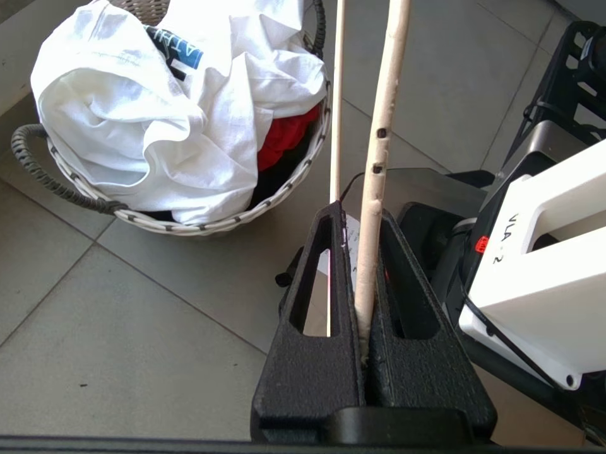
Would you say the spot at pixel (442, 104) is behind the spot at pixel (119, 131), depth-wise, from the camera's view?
yep
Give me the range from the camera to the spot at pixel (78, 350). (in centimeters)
69.7
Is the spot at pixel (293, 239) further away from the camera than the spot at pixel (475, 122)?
nope
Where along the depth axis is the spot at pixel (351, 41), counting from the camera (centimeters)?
106.0
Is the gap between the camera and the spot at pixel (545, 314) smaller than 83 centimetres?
yep
